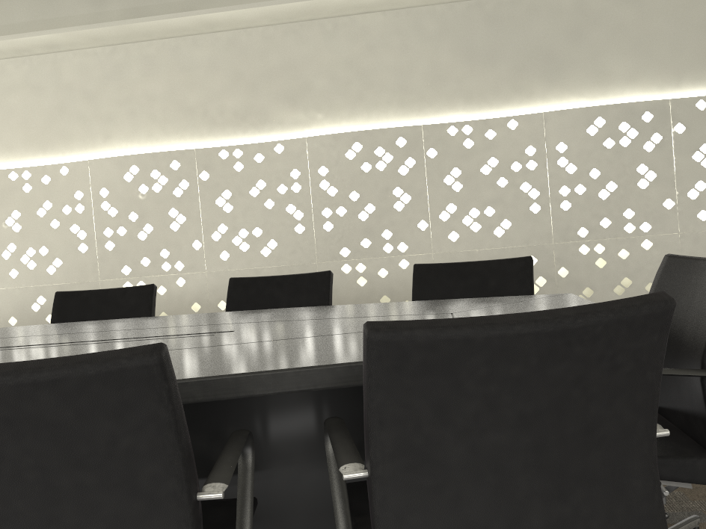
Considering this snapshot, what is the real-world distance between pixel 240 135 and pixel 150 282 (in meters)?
0.92

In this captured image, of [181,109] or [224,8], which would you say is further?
[181,109]

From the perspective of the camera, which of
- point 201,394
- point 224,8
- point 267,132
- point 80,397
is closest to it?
point 80,397

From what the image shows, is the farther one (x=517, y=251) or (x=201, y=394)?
(x=517, y=251)

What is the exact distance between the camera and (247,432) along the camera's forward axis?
1.07m

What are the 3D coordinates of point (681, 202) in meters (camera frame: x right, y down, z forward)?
(1.59, -0.30, 3.23)

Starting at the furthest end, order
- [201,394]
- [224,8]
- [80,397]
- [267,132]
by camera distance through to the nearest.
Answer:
[267,132], [224,8], [201,394], [80,397]

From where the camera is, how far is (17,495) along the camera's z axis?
805mm

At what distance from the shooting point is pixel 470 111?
11.1ft

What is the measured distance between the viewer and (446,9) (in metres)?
3.37

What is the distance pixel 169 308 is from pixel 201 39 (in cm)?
145

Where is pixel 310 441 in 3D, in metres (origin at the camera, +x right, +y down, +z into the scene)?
(-0.09, 0.37, 1.40)

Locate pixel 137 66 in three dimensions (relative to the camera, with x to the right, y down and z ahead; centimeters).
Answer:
(-116, -107, 356)

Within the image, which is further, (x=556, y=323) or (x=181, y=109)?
(x=181, y=109)

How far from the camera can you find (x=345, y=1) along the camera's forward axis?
3223mm

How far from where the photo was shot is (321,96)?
11.4 feet

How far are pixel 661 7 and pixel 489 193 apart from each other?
123 cm

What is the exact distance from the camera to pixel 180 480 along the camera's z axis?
0.83 m

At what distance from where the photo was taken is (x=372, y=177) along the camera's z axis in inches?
133

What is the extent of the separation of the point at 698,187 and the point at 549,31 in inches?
42.1

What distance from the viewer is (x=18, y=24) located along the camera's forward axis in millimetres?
3620

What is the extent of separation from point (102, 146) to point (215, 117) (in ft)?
2.14

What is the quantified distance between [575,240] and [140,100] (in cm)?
240
